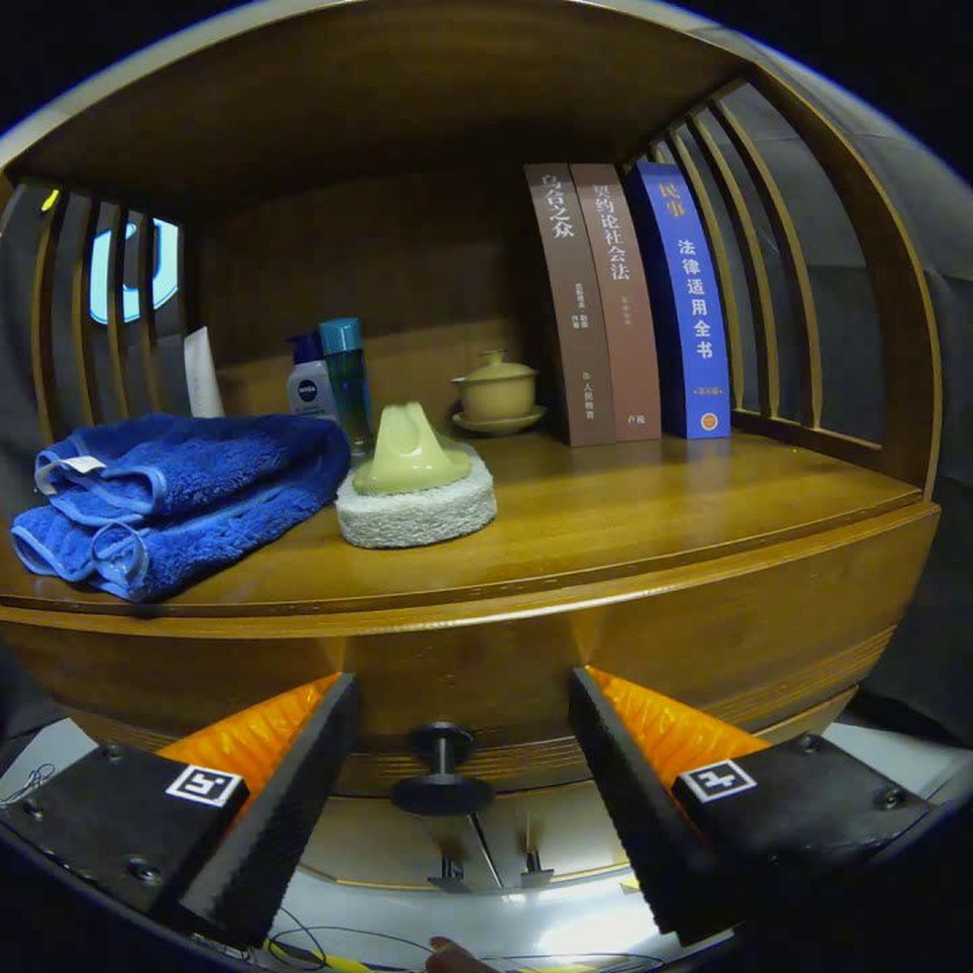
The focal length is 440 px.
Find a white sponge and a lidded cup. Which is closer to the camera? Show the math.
White sponge: at (416, 515), depth ≈ 17.6 cm
Lidded cup: at (495, 389), depth ≈ 35.8 cm
Comparison: 17.6 < 35.8
Closer to the camera: white sponge
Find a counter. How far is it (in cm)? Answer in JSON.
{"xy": [670, 515], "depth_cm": 17.5}
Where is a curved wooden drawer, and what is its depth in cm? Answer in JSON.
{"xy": [481, 664], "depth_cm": 13.0}
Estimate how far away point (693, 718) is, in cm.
9.2
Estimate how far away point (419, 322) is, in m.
0.428
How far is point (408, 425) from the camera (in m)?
0.199
